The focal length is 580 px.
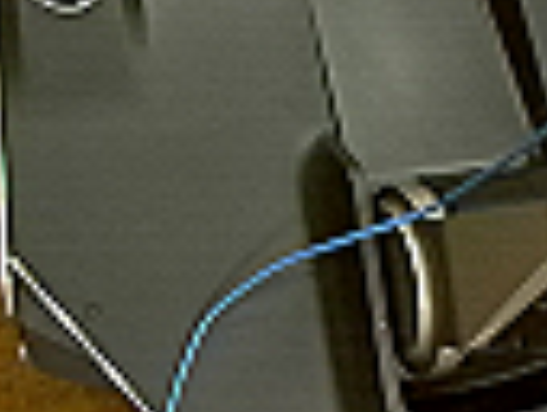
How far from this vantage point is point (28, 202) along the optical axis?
400mm

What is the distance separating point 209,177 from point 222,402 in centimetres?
15.0

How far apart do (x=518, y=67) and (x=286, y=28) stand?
21.5 cm

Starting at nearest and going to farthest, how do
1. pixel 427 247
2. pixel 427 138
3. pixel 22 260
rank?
1. pixel 427 247
2. pixel 22 260
3. pixel 427 138

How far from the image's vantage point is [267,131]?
1.393ft

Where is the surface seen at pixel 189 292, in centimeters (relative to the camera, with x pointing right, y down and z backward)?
(-5.4, 5.7, -39.7)

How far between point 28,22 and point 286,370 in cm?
29.1

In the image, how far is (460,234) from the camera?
30.8cm

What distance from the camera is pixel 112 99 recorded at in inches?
16.46

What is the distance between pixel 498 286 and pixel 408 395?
0.462 ft

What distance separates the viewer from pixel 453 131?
481 mm

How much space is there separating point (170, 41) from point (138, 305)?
187 mm

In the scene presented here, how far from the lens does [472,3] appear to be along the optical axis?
509mm

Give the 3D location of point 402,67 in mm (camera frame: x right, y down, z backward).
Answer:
(110, -118, -486)

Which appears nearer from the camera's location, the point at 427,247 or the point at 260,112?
the point at 427,247

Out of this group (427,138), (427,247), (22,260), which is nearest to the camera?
(427,247)

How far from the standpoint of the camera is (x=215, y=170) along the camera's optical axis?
1.363ft

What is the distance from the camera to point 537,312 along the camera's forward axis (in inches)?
11.29

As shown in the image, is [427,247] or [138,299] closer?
[427,247]

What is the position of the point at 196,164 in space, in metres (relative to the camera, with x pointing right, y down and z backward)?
(-0.052, -0.029, -0.415)

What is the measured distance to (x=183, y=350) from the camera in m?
0.389

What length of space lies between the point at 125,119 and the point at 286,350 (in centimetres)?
19.2

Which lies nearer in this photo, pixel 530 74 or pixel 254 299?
pixel 254 299
